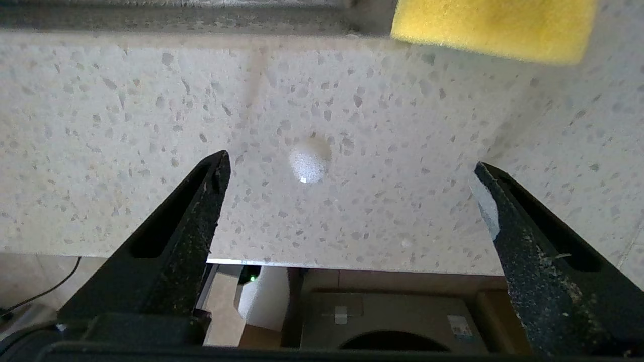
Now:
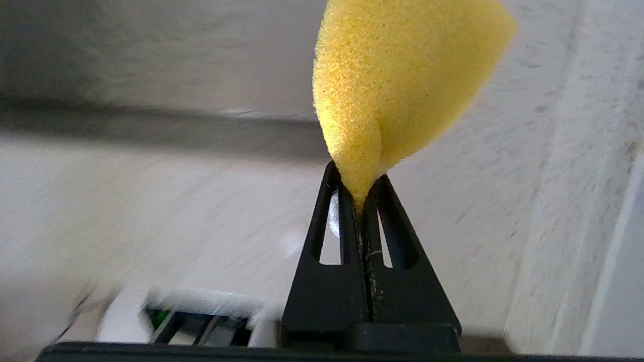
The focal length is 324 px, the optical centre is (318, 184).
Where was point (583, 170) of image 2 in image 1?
out of view
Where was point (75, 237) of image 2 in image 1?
out of view
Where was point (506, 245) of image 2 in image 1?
[628, 158]
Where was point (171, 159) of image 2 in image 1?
[73, 52]
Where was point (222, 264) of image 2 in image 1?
hidden
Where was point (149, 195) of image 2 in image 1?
[56, 119]
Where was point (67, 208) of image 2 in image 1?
out of view
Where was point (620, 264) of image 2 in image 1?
out of view
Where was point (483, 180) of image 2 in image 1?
[614, 49]
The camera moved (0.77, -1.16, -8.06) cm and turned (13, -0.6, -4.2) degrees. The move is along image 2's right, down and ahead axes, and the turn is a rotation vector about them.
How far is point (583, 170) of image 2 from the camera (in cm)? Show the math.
In image 1: out of view, so can't triangulate
Estimated depth ≈ 18.2 cm
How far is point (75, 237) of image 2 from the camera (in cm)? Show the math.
In image 1: out of view, so can't triangulate
Estimated depth ≈ 23.6 cm
